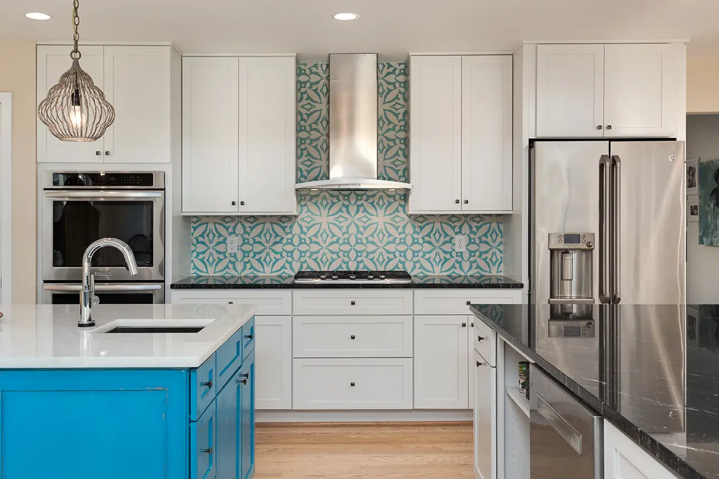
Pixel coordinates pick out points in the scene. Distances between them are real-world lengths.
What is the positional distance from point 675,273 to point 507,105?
59.7 inches

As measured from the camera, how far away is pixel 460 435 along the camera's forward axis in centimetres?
358

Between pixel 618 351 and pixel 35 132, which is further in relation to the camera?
pixel 35 132

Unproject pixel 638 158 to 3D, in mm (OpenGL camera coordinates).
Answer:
(1725, 500, -3539)

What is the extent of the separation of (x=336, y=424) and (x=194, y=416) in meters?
2.19

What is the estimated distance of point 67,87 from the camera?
218 cm

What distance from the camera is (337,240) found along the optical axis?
14.2 feet

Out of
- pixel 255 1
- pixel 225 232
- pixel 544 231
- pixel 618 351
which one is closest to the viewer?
pixel 618 351

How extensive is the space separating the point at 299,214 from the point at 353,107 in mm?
912

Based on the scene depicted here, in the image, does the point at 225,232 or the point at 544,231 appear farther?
the point at 225,232

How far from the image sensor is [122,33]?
353 cm

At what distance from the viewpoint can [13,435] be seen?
5.58 feet

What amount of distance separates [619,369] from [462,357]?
91.5 inches

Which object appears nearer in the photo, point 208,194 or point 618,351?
point 618,351

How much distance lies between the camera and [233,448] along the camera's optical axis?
2314mm

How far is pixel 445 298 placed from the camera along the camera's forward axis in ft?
12.2

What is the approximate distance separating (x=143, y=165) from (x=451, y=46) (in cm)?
217

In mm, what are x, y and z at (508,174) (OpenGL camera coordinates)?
(1016, 446, -3914)

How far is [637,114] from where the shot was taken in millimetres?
3703

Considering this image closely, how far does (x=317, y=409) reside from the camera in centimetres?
375

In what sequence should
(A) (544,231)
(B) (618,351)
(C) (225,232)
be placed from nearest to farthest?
(B) (618,351) → (A) (544,231) → (C) (225,232)

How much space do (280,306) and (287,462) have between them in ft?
3.25

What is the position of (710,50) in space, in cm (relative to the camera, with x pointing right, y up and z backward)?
(238, 128, -388)
